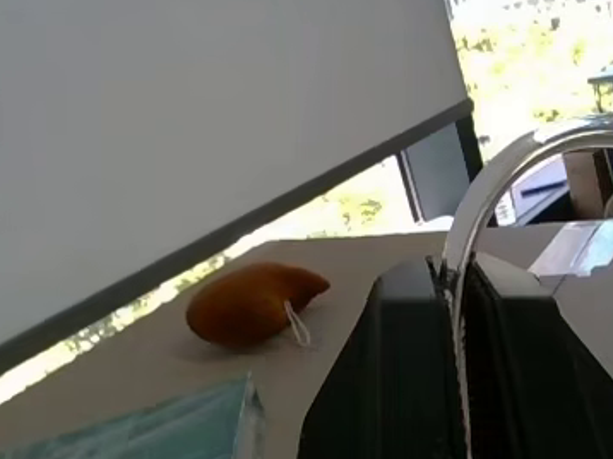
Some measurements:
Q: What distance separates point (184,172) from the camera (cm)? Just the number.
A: 85.5
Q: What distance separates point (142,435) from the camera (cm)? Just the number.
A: 37.3
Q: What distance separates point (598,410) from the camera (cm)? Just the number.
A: 6.4
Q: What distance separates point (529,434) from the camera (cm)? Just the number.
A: 6.2
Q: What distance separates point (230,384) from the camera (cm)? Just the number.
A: 39.8
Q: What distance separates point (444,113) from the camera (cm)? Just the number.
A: 127.0
